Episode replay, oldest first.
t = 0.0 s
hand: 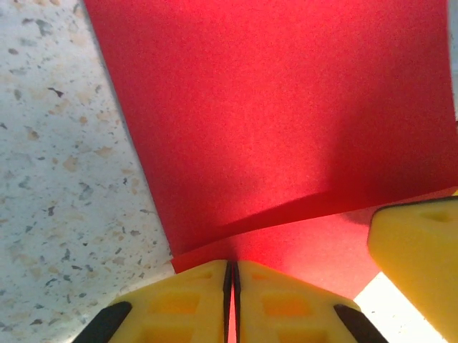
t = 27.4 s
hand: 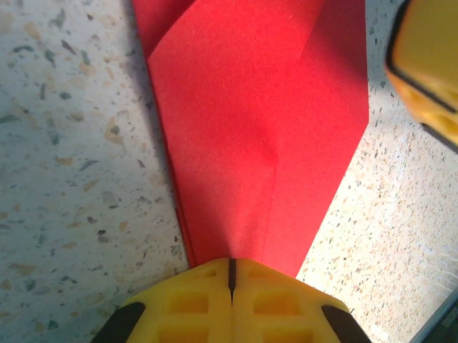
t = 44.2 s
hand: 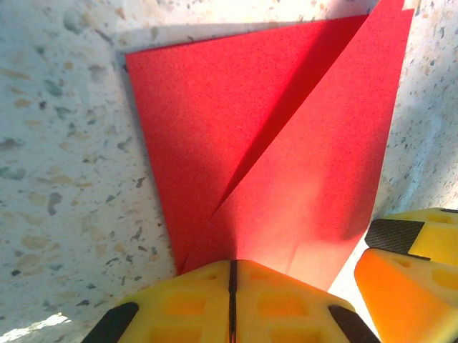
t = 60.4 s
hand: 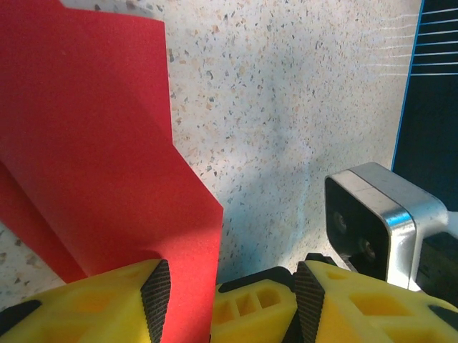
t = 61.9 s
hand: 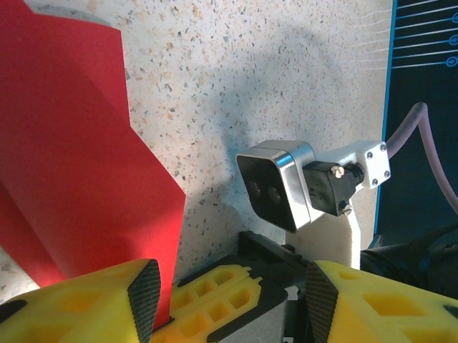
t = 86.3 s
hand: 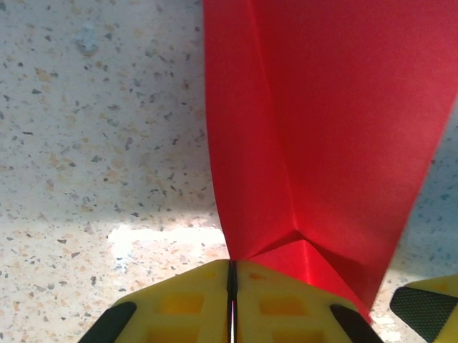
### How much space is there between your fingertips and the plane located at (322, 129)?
Around 6.2 cm

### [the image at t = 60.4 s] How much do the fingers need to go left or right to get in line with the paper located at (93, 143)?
Left: 4.1 cm

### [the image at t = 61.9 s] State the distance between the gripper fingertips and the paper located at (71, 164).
Around 6.9 cm

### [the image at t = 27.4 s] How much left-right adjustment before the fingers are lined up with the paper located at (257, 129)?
Right: 0.7 cm

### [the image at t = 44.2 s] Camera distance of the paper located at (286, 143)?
Around 8.3 cm

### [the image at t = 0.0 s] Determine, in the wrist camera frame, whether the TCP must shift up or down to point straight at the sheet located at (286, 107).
Up

